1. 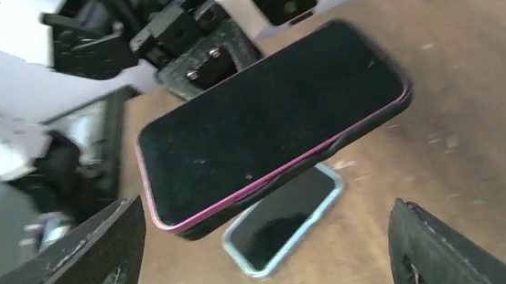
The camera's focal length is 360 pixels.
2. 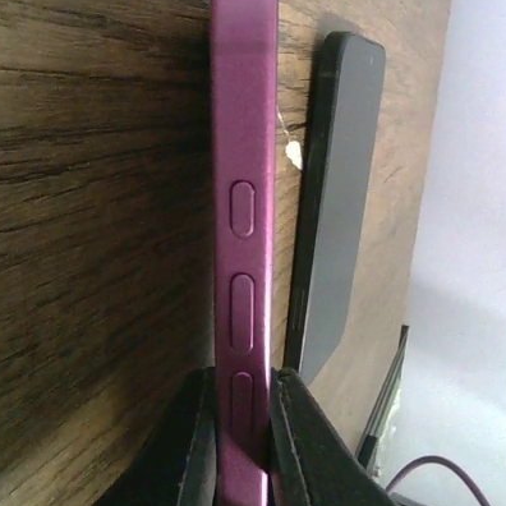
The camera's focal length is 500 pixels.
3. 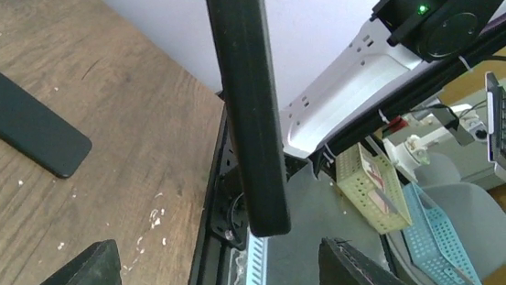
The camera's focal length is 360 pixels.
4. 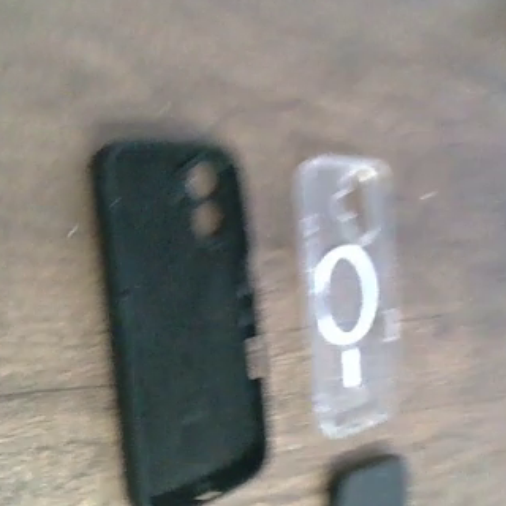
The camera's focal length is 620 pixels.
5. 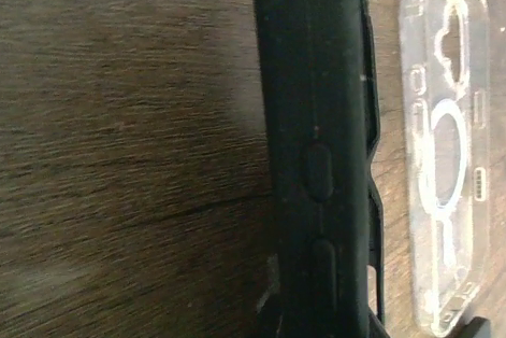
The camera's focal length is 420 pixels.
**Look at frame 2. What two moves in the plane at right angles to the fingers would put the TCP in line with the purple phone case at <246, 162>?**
0.1 cm to the right / 4.8 cm up

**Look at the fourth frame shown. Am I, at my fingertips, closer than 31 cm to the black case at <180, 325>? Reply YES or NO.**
YES

